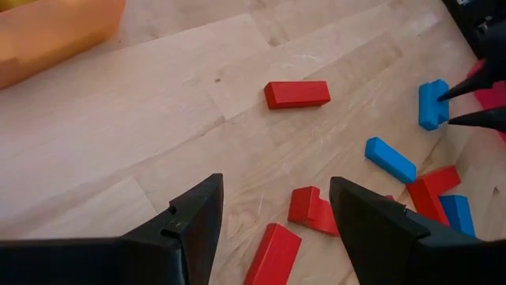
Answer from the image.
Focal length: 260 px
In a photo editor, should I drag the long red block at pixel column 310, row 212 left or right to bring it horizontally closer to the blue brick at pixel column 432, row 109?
Right
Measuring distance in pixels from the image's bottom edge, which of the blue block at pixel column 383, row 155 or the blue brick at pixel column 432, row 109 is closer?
The blue block
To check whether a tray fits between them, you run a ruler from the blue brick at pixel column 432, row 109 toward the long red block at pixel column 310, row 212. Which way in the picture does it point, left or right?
Left
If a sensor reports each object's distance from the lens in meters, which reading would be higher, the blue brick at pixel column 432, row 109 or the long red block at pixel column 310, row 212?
The blue brick
